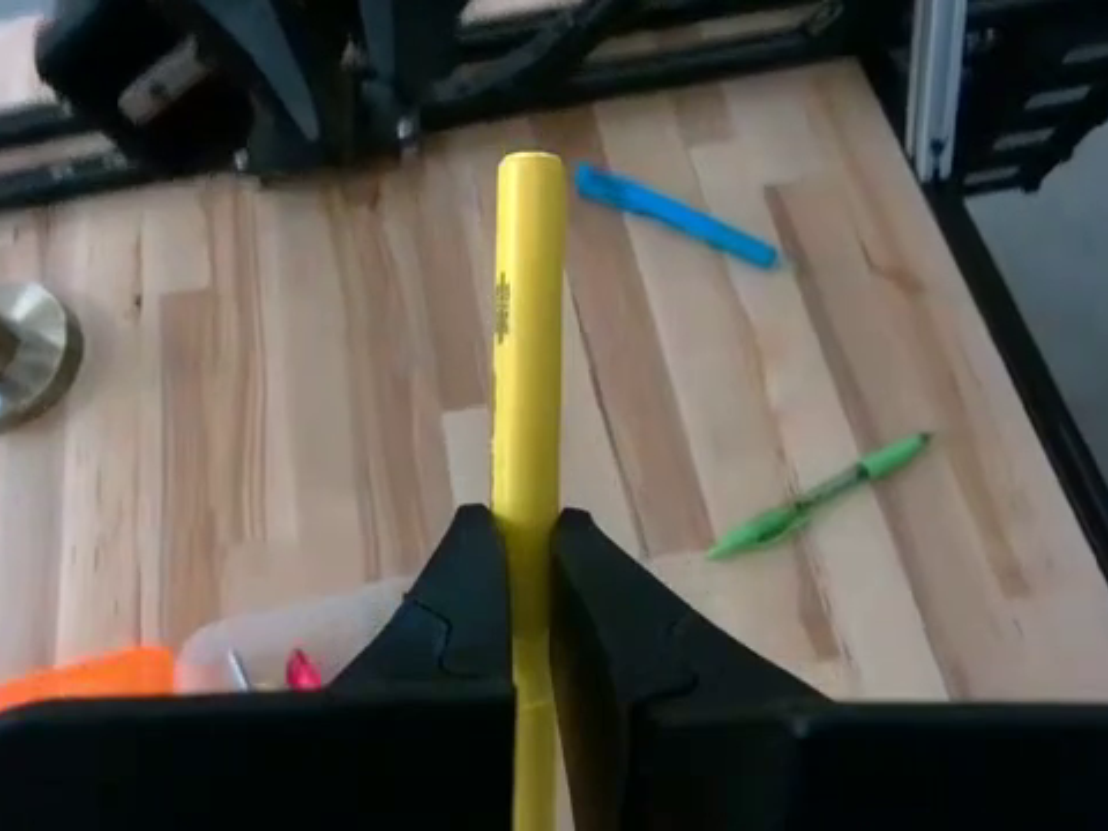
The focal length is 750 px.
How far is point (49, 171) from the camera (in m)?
0.50
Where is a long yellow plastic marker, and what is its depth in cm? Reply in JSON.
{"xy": [532, 174], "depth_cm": 9.9}
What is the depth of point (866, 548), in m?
0.38
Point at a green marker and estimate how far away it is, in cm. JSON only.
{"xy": [769, 529], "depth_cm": 38.6}
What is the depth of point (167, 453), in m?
0.43
